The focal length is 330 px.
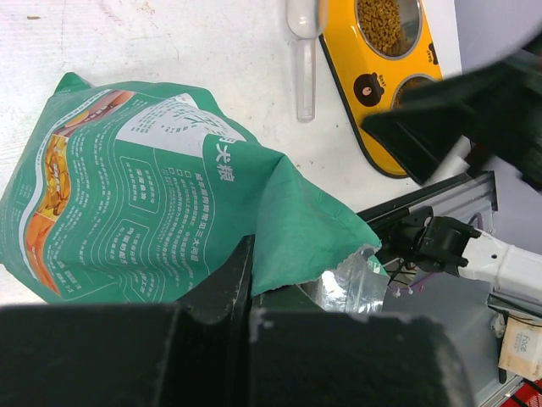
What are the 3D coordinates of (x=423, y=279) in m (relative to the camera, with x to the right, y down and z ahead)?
(0.313, 0.146, 0.671)

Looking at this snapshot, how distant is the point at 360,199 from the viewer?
58.3 cm

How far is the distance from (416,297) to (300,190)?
644 mm

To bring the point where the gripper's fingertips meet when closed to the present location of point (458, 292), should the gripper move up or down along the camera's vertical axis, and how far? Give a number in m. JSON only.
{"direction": "down", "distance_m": 0.169}

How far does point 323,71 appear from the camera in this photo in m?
0.528

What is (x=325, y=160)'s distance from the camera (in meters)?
0.545

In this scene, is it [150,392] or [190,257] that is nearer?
[150,392]

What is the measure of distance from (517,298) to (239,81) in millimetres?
772

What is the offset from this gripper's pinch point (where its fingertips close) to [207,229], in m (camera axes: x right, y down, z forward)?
(-0.023, -0.007, 0.004)

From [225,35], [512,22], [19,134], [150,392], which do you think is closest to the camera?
[150,392]

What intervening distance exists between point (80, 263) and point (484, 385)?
3.154 feet

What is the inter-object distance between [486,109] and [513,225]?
655mm

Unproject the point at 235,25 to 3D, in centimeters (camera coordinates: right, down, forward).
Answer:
(-4.7, -25.3, 46.2)

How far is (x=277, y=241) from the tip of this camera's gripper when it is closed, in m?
0.046

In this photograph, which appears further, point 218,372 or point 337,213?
point 337,213

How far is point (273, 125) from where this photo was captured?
500 millimetres

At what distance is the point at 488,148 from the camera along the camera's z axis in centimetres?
22.6

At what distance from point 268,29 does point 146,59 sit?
182mm

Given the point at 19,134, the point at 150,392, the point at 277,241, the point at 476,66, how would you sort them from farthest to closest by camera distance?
the point at 476,66 → the point at 19,134 → the point at 277,241 → the point at 150,392

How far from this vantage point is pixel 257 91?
0.485 metres

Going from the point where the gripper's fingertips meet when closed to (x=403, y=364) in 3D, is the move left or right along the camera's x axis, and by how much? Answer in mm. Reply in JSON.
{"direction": "right", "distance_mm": 17}

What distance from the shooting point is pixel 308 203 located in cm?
12.2

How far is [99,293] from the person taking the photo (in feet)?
0.606

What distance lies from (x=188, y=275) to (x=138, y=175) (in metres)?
0.054

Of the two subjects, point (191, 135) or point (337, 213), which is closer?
point (337, 213)

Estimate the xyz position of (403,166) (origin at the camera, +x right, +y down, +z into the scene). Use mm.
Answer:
(105, -32, 260)

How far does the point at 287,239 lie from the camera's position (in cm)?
10.4
